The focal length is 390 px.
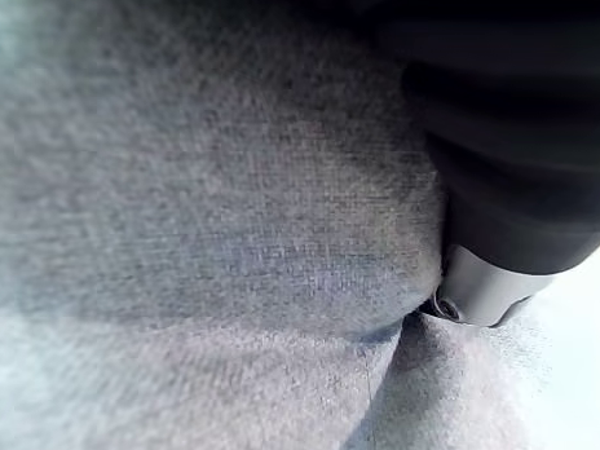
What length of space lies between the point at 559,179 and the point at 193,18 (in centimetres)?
7.5

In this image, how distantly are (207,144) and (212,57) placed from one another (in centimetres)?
1.8

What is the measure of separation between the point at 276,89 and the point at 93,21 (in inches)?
1.32

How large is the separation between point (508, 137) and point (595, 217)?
0.027 m

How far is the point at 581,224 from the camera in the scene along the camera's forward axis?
0.239 ft

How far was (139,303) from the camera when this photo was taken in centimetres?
10.1

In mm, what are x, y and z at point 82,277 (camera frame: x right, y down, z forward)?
(-47, 12, 95)

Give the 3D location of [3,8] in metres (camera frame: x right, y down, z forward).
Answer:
(-0.048, -0.036, 0.072)

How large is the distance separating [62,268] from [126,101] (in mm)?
39

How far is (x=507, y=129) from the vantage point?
0.061 meters

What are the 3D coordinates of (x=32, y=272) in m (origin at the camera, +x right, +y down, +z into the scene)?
(-0.056, 0.010, 0.093)

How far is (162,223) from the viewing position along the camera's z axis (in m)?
0.094

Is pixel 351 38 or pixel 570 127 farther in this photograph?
pixel 351 38

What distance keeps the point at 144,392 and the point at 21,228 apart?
0.046 meters

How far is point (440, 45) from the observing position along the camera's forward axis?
0.191 feet

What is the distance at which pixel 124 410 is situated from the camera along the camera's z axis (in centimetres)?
9.9

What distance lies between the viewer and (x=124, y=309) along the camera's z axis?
0.330 ft

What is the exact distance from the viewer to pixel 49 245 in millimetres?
90

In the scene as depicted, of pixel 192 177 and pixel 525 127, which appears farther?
pixel 192 177

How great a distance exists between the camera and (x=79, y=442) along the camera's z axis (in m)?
0.097
